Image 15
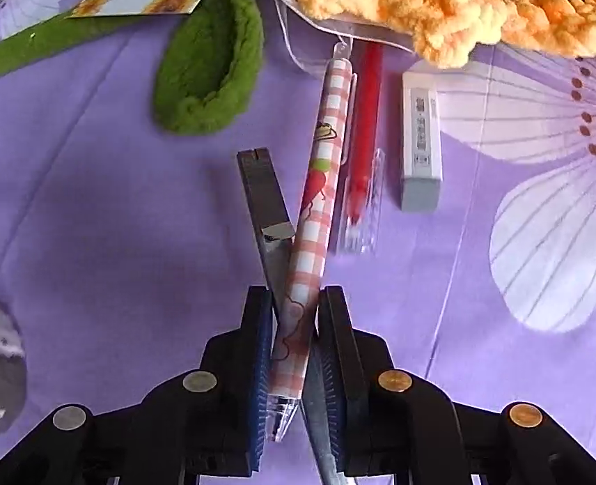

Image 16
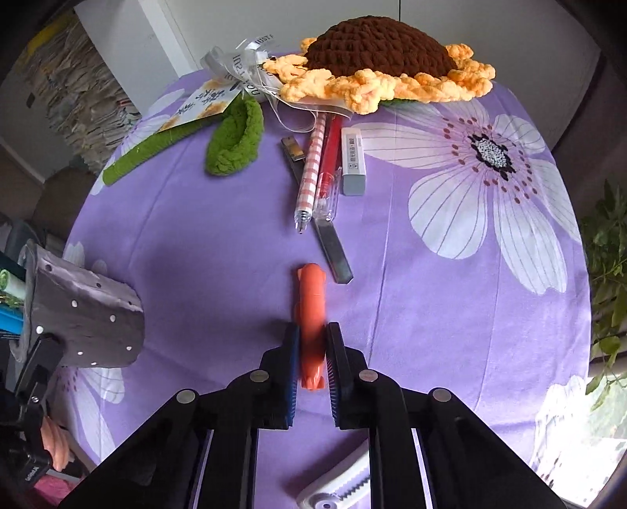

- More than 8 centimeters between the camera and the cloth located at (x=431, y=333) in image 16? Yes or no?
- yes
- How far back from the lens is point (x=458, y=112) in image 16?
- 17.7 centimeters
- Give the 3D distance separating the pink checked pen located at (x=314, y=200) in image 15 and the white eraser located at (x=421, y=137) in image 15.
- 6.8 centimeters
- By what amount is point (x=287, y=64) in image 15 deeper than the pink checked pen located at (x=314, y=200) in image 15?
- 7.1 centimeters
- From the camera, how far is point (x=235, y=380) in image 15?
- 8.4 centimeters
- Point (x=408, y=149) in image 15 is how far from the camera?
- 16.6 centimeters
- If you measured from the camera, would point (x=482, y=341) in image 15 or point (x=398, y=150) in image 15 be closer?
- point (x=482, y=341) in image 15
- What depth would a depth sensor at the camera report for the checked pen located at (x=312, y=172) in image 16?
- 15.0 centimeters
